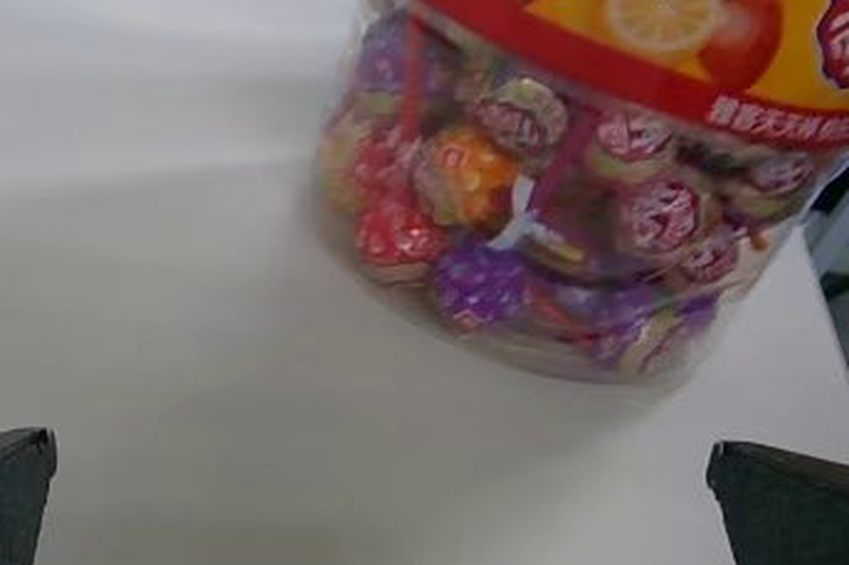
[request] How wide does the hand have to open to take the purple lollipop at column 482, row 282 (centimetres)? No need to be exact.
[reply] The purple lollipop at column 482, row 282: about 2 centimetres.
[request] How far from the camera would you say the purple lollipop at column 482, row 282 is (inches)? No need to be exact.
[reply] Around 10 inches.
